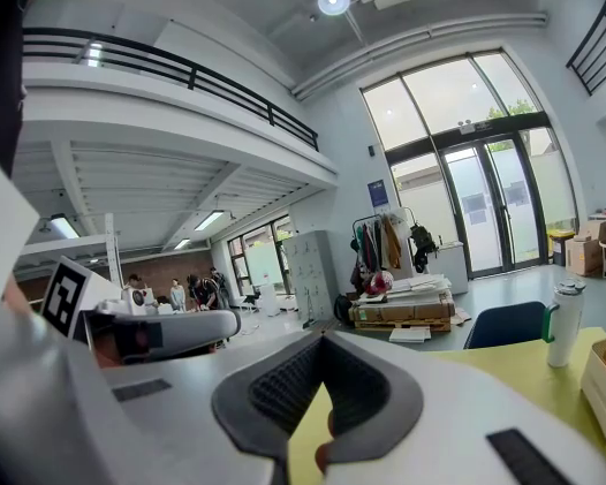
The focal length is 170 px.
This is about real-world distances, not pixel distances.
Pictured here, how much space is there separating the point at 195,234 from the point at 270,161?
4515 millimetres

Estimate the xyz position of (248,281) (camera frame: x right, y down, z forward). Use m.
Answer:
(-1.886, 1.321, 5.824)

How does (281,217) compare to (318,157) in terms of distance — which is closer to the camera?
(318,157)

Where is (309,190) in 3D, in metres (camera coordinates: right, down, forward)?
(0.124, -1.126, 3.710)

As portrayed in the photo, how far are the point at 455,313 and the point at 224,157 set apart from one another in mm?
3214

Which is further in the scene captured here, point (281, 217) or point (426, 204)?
point (281, 217)

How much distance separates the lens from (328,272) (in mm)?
3332

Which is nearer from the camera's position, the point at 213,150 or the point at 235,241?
the point at 213,150

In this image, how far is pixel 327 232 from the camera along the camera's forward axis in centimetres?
358.1

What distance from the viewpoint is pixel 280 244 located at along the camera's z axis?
4.820m

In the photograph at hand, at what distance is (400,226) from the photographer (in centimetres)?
244.8

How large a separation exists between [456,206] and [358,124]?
2.433 m

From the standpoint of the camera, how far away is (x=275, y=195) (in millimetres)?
3977

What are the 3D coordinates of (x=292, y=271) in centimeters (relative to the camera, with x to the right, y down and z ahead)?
(-23.8, 60.8, 366.5)

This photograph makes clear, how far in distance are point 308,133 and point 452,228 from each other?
11.179ft

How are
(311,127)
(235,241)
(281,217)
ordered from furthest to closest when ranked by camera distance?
(235,241) > (281,217) > (311,127)

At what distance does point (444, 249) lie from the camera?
210.9cm

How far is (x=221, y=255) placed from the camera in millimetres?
6156

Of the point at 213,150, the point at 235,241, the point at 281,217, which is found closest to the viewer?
the point at 213,150

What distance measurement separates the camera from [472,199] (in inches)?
84.05

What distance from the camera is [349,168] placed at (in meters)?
3.198

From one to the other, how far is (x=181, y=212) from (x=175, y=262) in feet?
10.991

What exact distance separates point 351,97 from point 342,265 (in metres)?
3.615
